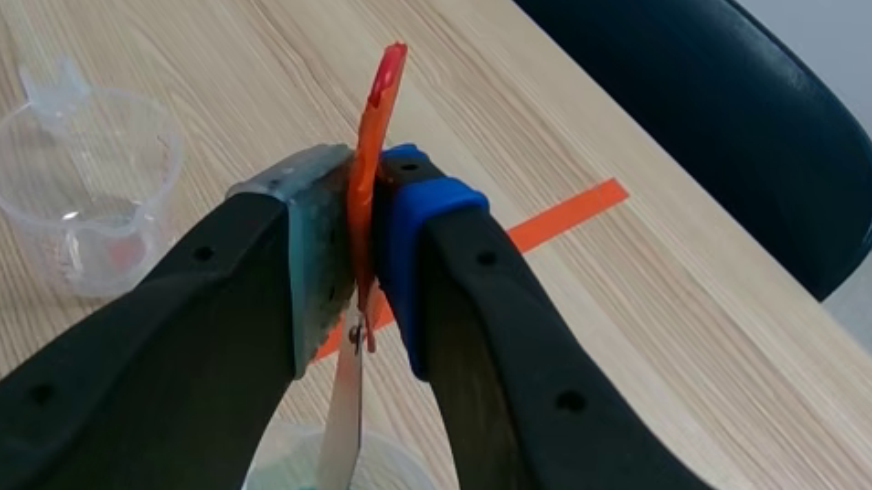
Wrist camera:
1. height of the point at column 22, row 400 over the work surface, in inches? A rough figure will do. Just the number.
13
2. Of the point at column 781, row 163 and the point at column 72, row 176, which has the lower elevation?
point at column 72, row 176
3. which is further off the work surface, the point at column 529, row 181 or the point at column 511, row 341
point at column 511, row 341
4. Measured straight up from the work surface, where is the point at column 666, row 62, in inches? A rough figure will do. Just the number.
1
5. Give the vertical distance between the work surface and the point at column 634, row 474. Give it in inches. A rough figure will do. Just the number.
13
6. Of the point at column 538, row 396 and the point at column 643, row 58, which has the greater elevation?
point at column 538, row 396
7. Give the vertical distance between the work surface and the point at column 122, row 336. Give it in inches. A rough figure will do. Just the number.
12
